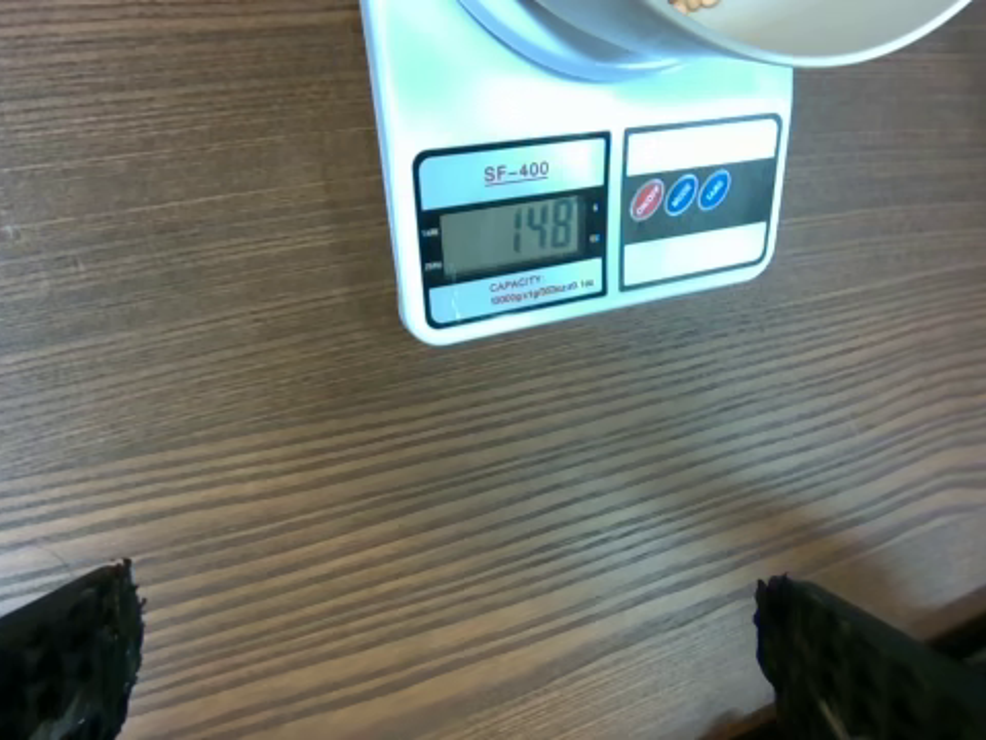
**Question:** Test: the display at (498, 237) width greater than 0.04 meters?
**Answer:** no

**Question:** How far into the scene is the scale at (584, 155), counting from the camera?
**Answer:** 0.213 meters

